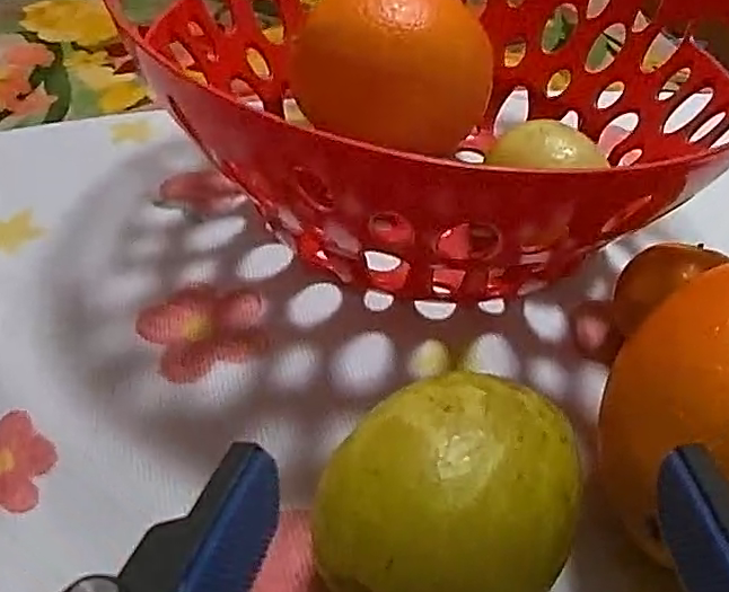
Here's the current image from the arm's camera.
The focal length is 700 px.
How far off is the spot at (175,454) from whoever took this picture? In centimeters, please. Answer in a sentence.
The spot at (175,454) appears at a camera distance of 18.9 centimeters.

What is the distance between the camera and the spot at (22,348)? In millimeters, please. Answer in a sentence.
The camera sees the spot at (22,348) at a depth of 214 millimeters.

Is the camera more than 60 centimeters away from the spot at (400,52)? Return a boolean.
False

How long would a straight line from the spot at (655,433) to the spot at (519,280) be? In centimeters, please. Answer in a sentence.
The real-world distance between the spot at (655,433) and the spot at (519,280) is approximately 8.9 centimeters.

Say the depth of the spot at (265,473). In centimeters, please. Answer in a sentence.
Relative to the camera, the spot at (265,473) sits at a depth of 11.5 centimeters.

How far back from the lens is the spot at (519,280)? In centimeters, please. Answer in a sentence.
The spot at (519,280) appears at a camera distance of 21.7 centimeters.

